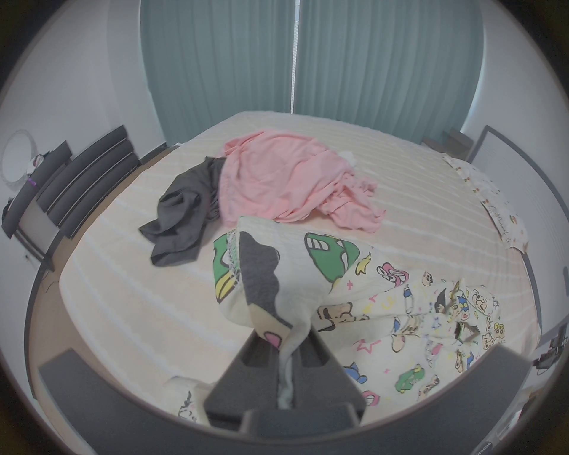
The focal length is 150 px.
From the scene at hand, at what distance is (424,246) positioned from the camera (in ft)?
0.89

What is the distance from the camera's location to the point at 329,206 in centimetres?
29.4

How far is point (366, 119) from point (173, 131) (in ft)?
6.83

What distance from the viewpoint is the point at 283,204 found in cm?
28.5

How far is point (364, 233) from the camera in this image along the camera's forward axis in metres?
0.29

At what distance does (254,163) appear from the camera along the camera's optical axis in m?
0.30

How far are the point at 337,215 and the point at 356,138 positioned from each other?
0.65 meters

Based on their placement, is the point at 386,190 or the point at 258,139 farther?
the point at 386,190

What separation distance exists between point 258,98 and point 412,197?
1402 mm

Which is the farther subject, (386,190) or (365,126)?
(365,126)

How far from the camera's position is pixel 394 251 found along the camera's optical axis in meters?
0.27

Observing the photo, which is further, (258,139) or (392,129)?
(392,129)

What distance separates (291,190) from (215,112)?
1588 mm

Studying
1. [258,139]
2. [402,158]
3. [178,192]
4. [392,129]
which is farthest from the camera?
[392,129]

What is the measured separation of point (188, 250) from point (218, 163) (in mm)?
183

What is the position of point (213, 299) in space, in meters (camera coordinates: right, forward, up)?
(-0.105, 0.205, -0.108)

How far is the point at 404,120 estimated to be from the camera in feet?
3.12

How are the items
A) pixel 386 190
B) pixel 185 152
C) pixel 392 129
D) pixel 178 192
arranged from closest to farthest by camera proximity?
pixel 178 192, pixel 386 190, pixel 185 152, pixel 392 129

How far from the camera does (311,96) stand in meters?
1.03

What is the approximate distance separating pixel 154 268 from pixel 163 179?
315mm

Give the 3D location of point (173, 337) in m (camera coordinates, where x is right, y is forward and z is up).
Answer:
(-0.160, 0.162, -0.159)

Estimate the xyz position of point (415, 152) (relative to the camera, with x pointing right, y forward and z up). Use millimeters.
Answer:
(810, 699, 464)

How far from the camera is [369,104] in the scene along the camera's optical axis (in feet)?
3.14
